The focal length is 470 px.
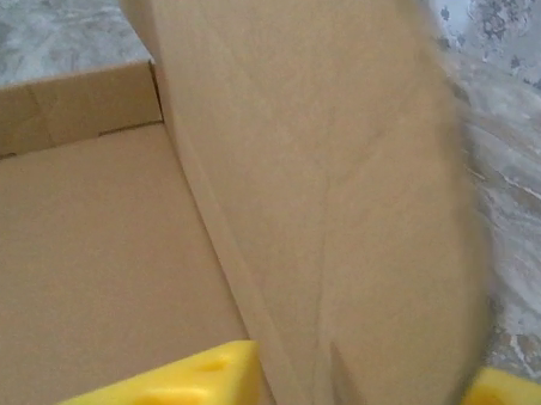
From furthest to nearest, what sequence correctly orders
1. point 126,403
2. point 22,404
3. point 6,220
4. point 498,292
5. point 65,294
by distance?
point 6,220 > point 65,294 > point 498,292 > point 22,404 > point 126,403

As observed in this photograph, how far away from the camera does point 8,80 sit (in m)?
0.434

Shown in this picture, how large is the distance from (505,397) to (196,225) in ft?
0.789

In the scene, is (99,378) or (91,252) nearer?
(99,378)

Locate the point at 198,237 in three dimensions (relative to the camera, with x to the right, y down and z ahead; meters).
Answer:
(-0.043, 0.021, 0.286)

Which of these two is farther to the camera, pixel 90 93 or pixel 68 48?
pixel 68 48

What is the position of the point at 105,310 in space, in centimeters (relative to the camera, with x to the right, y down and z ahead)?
(-8.6, 5.6, 25.5)

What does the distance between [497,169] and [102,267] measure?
0.860ft

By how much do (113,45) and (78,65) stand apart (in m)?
0.043

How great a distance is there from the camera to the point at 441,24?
0.467m

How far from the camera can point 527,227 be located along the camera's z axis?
0.895 feet

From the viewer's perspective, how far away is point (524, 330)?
0.745ft

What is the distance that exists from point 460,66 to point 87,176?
1.075 feet

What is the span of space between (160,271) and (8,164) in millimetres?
159

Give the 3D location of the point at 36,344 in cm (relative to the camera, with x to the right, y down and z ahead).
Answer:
(-11.6, 7.0, 24.4)

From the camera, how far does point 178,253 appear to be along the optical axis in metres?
0.278

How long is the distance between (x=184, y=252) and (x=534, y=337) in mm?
192

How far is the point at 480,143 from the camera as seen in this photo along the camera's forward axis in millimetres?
332

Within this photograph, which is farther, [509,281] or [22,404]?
[509,281]

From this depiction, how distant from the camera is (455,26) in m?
0.454

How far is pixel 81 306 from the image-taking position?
0.258 m

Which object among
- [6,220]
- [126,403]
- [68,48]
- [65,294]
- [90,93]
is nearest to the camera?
[126,403]

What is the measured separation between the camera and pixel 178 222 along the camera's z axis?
296mm
